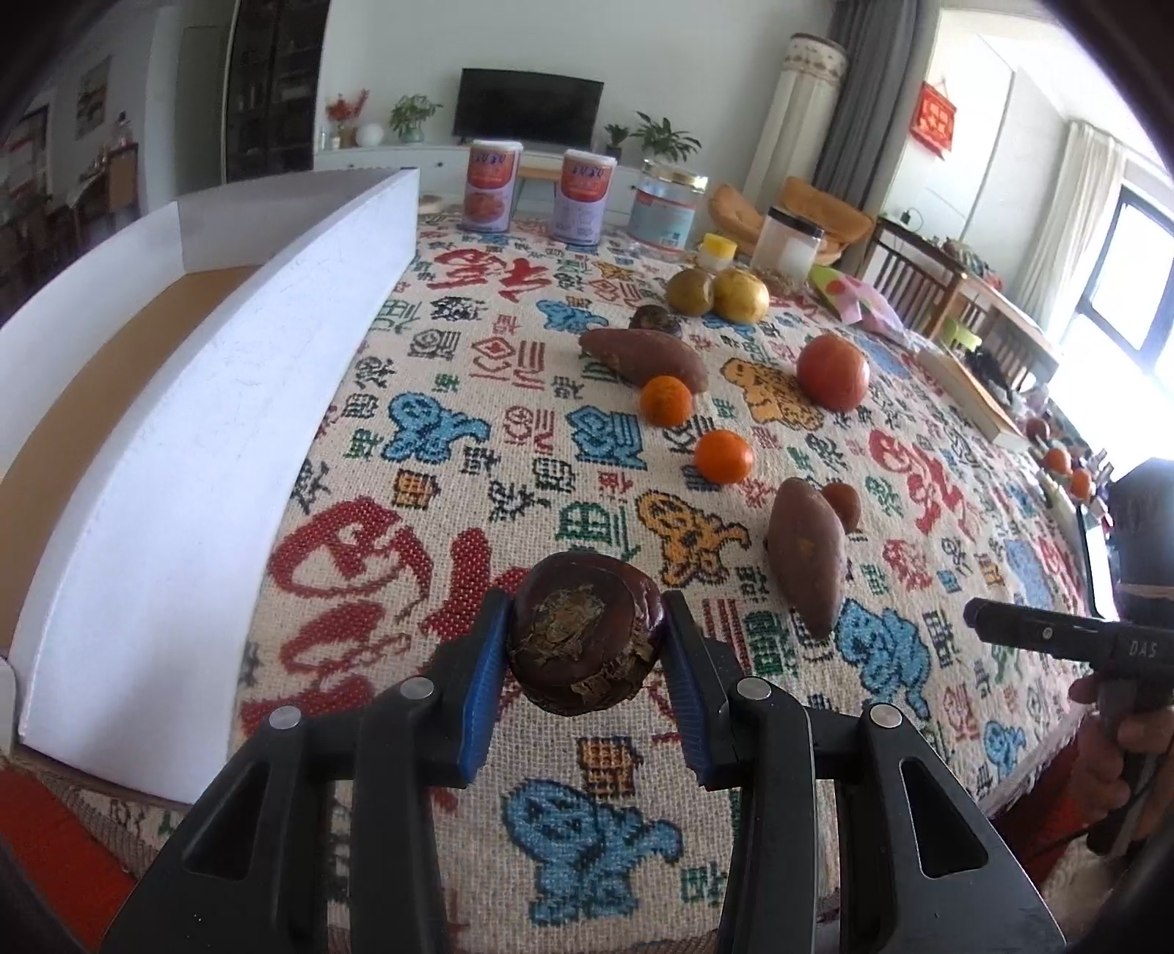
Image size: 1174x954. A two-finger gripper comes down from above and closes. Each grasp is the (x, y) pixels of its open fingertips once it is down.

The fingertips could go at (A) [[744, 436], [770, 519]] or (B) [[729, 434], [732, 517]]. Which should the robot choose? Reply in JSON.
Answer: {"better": "B", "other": "slips"}

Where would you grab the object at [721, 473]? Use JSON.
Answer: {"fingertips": [[682, 451], [753, 473]]}

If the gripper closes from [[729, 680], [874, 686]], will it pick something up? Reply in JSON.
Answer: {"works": false, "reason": "misses"}

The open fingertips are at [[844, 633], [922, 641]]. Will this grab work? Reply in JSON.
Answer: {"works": false, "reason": "misses"}

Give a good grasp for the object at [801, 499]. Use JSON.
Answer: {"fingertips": [[740, 571], [850, 585]]}

